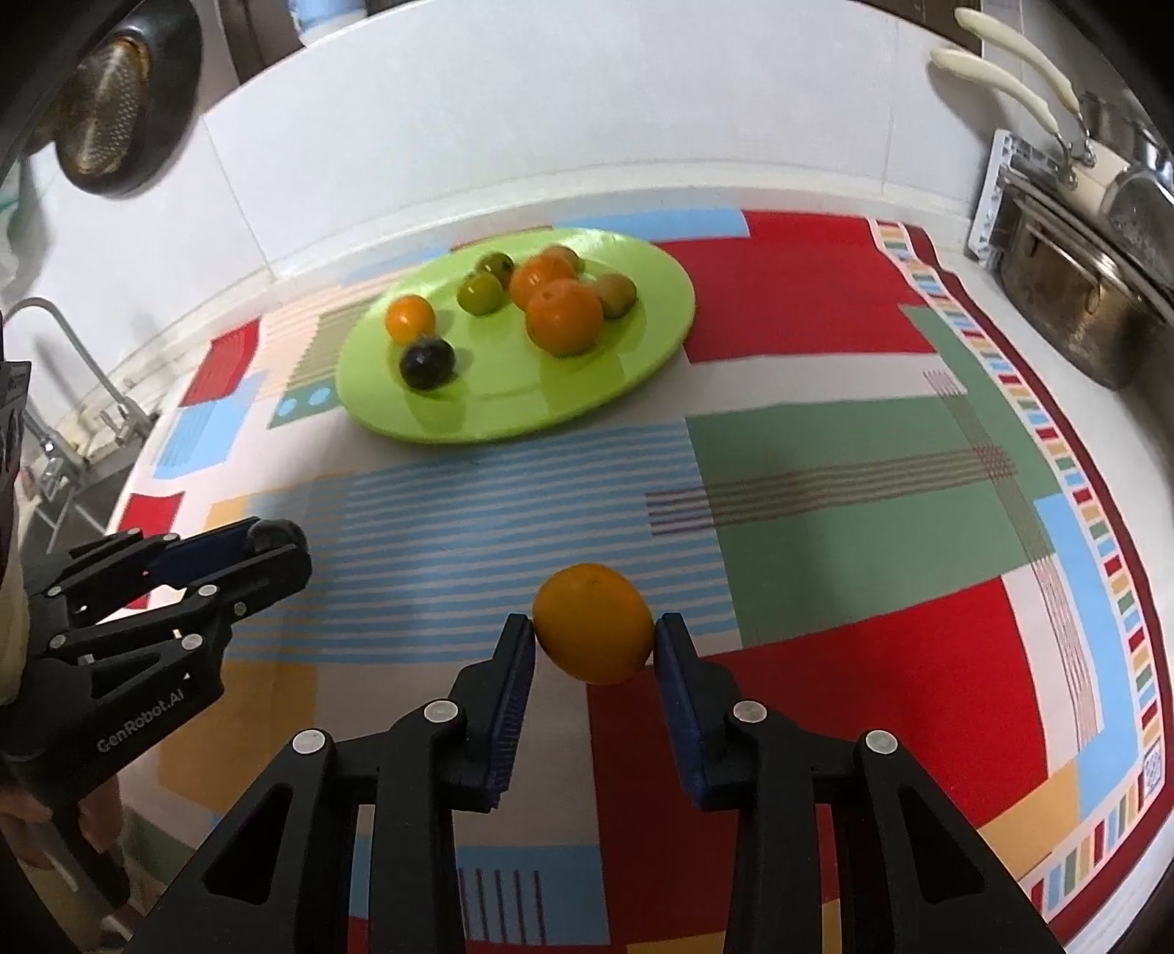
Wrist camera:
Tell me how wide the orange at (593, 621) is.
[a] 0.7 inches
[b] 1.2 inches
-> b
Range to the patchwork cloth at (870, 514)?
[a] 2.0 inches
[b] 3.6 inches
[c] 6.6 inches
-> c
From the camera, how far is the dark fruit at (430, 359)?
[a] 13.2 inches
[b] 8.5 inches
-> b
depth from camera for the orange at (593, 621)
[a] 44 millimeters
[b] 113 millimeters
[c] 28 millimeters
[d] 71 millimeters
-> b
